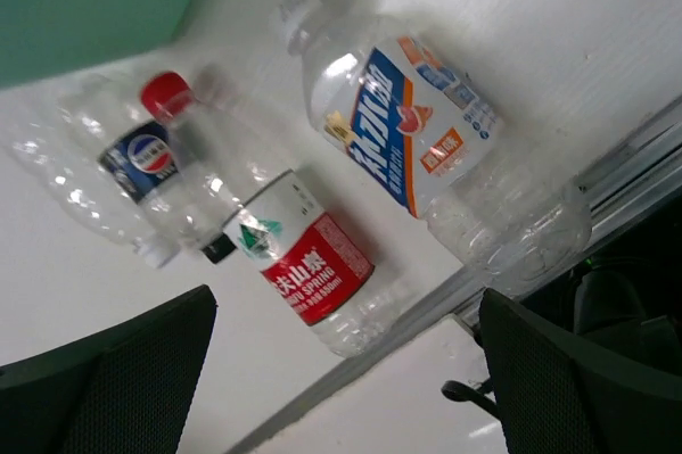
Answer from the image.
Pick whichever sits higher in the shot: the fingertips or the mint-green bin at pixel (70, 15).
The mint-green bin at pixel (70, 15).

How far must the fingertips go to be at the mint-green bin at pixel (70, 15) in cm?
Roughly 23.7 centimeters.

